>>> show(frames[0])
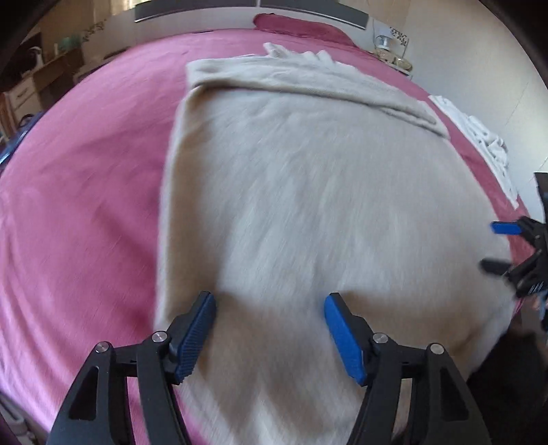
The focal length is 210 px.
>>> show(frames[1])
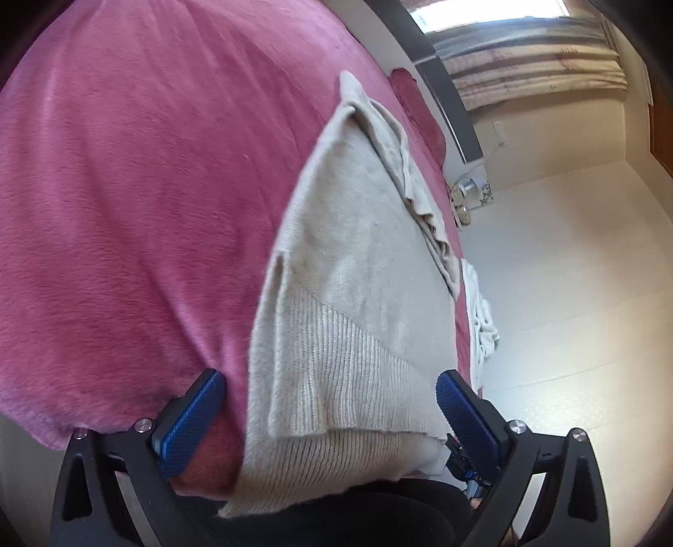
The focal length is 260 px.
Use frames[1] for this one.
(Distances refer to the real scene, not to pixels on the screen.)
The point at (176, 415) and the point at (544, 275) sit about 2.230 metres from each other.
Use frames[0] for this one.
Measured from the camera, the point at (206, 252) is 0.129 metres away.
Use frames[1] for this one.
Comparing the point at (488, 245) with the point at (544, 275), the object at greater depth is the point at (488, 245).
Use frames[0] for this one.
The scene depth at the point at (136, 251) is 0.124 metres.
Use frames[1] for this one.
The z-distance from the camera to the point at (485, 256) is 1.874 metres.
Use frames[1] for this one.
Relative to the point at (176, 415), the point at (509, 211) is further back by 1.789 metres.
